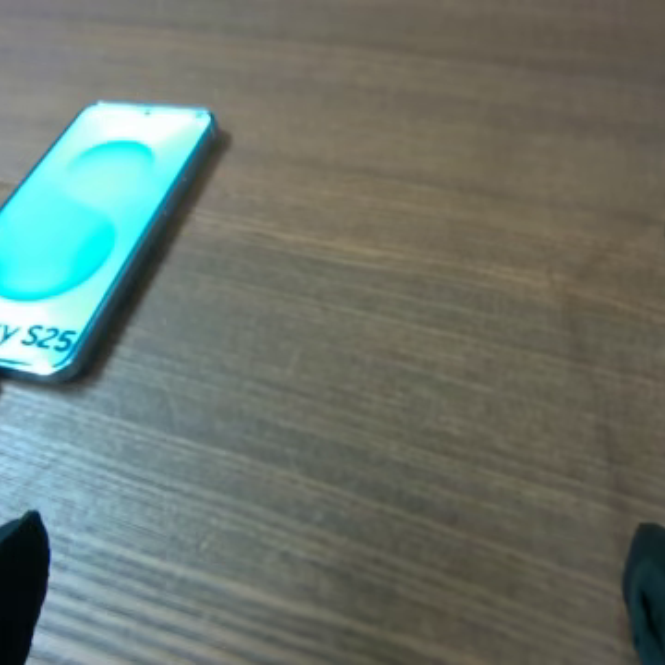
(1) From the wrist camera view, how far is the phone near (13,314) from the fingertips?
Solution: approx 6.4 inches
